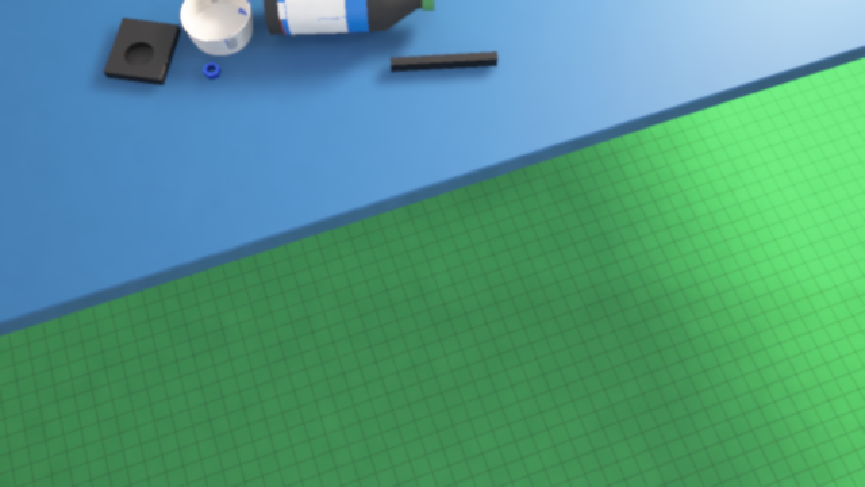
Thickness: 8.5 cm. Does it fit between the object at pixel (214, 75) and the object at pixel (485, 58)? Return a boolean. true
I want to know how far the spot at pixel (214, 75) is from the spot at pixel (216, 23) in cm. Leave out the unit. 6.8
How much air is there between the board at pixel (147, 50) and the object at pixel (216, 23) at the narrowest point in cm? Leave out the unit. 1.0
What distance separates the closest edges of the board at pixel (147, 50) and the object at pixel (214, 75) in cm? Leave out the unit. 4.0
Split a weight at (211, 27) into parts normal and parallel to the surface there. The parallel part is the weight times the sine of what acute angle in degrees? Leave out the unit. 0
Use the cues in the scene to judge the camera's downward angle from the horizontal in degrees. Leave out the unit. 68
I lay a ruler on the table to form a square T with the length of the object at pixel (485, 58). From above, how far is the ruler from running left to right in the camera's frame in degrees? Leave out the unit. 85
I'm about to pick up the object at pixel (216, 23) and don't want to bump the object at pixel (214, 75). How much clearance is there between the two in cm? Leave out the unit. 1.2
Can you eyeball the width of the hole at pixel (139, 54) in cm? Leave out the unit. 3.2
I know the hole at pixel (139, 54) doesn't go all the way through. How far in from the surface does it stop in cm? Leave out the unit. 0.9
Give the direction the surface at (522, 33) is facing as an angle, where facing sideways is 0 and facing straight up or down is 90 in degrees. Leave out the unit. 90
